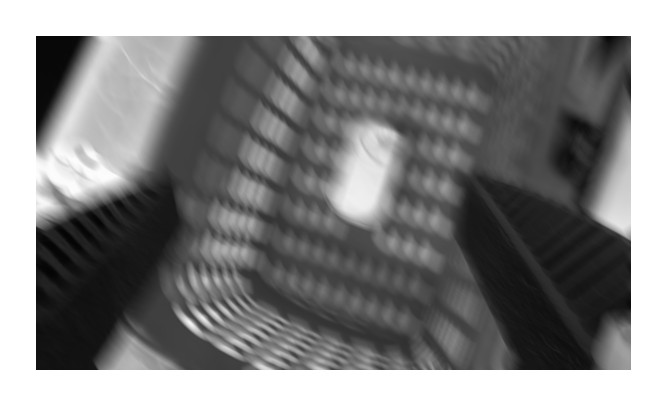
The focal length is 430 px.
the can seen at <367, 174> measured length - 11 cm
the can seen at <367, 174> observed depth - 43 cm
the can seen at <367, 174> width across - 6 cm
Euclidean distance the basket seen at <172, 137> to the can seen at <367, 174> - 20 cm
